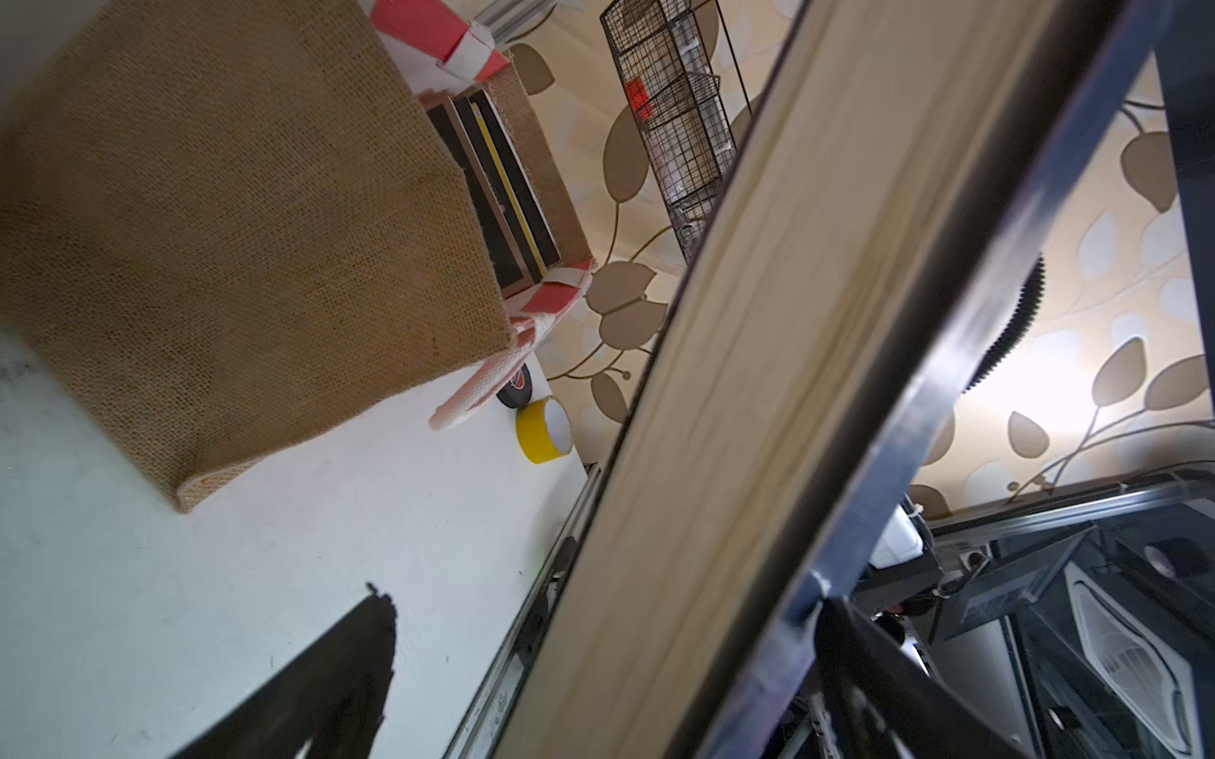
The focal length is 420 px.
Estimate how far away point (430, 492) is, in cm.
43.9
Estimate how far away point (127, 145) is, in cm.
19.0
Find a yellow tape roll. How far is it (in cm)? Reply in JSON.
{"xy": [542, 422], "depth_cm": 61.2}
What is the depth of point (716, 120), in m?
0.63
